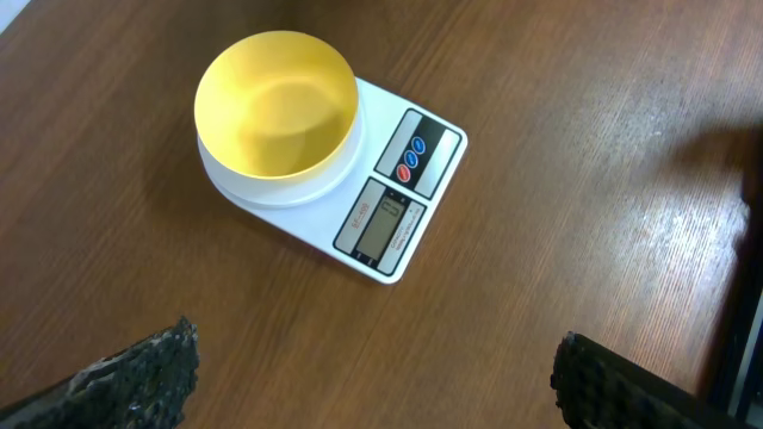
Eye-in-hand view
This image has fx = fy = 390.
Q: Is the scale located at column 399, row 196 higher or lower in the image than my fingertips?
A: The scale located at column 399, row 196 is higher in the image.
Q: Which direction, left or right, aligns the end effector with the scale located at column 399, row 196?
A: Pretty sure it's right.
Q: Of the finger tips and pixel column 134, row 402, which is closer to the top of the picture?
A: The finger tips are nearer the top of the picture than pixel column 134, row 402.
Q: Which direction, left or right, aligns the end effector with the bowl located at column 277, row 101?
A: Pretty sure it's left.
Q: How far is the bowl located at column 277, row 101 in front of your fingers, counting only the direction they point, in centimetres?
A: Approximately 26.5 centimetres.
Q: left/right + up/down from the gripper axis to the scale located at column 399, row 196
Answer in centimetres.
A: It's 1.5 centimetres right and 5.8 centimetres down in the gripper's frame.
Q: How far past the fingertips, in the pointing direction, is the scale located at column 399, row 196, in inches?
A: About 9.1 inches along the axis.
